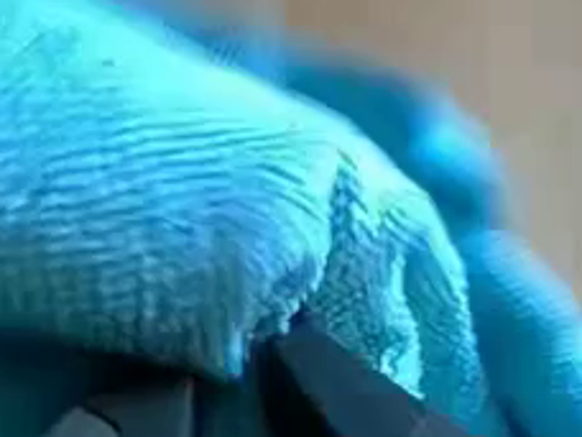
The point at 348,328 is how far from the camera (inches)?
4.0
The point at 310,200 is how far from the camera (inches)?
3.9
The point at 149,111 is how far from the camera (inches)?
3.9
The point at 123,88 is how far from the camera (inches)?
4.0
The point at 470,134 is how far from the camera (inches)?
6.4
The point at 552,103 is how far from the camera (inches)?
6.6
